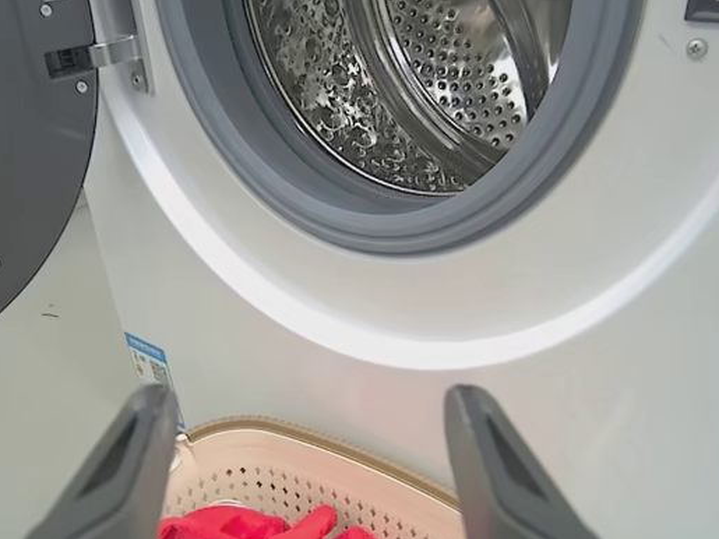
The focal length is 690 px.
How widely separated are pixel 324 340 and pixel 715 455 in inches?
10.23

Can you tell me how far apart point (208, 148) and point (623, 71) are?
290 millimetres

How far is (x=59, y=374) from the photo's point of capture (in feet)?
2.932

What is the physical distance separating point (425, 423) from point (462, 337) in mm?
71

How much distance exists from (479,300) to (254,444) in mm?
226

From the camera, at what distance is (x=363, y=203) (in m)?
0.500

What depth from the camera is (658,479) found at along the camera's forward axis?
16.27 inches

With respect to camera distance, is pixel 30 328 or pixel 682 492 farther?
pixel 30 328

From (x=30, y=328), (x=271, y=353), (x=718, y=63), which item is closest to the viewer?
(x=718, y=63)

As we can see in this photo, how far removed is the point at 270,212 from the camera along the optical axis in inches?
20.52

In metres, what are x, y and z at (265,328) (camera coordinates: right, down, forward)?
(-0.075, 0.047, 0.542)

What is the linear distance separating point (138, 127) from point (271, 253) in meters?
0.142

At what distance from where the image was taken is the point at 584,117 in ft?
1.262

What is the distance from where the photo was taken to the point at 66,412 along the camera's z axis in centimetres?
81.3

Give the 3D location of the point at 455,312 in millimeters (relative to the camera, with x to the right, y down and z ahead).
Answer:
(63, 29, 470)

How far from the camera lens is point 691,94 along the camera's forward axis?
35.5 cm

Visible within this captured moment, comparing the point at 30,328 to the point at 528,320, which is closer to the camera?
the point at 528,320

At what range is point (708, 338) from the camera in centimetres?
37.0

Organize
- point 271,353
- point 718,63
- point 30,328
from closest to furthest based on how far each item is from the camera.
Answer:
1. point 718,63
2. point 271,353
3. point 30,328

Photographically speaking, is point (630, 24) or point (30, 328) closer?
point (630, 24)

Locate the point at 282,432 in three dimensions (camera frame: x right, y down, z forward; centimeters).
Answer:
(-6.3, 13.3, 54.9)

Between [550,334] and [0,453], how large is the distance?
0.650m

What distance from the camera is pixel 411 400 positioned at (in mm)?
490
